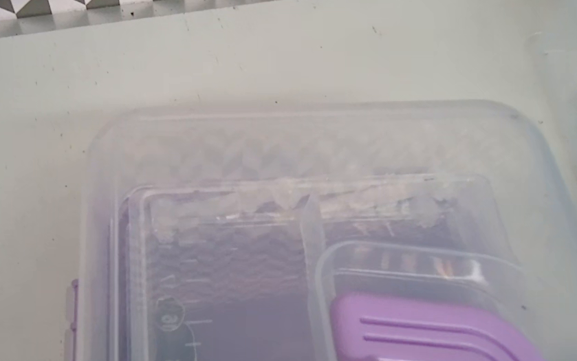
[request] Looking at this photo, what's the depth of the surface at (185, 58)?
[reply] 13.7 in.
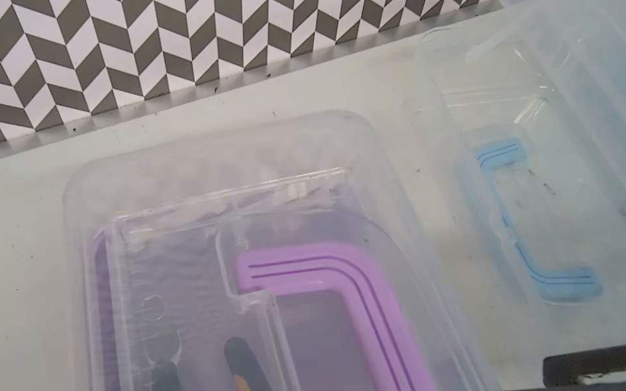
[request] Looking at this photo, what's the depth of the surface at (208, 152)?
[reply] 14.9 in.
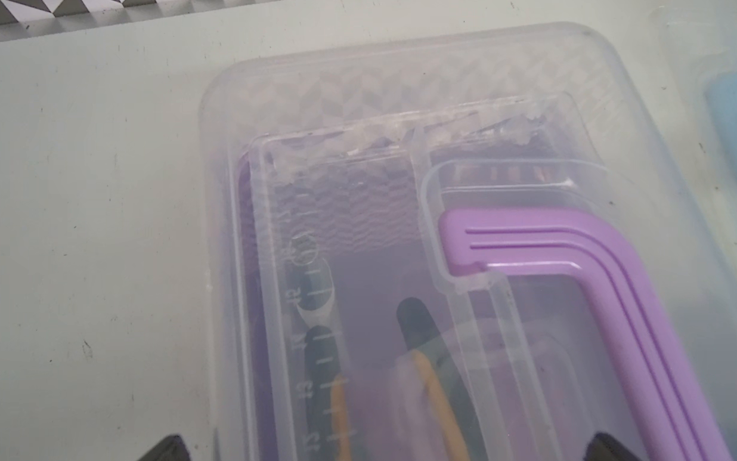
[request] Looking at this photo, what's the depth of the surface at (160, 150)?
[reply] 10.3 in.
